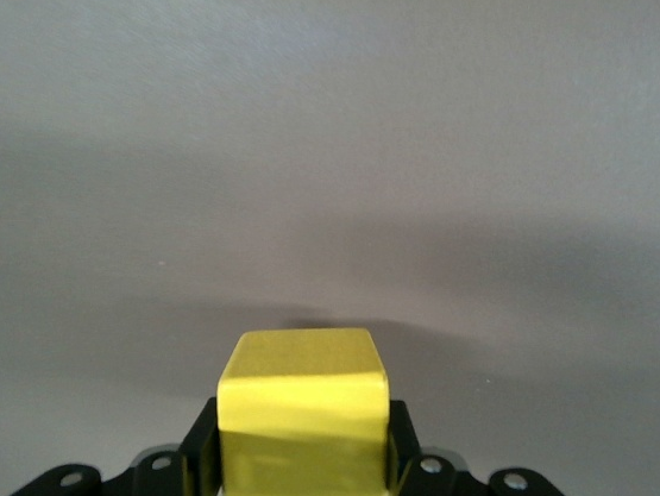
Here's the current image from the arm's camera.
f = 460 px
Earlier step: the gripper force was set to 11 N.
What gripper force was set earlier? 11 N
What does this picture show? A yellow block sits between the black fingers of your gripper, in front of a plain grey surface.
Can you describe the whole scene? A plain, smooth grey surface with soft shadows fills most of the view. At the bottom, a bright yellow block with rounded edges is between two black gripper fingers with visible round fasteners. Nothing else stands out around it.
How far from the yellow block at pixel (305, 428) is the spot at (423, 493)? My estimate is 4.1 cm.
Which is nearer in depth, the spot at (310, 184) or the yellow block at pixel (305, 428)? The nearer one is the yellow block at pixel (305, 428).
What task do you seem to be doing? You seem to be handling a yellow block with your gripper.
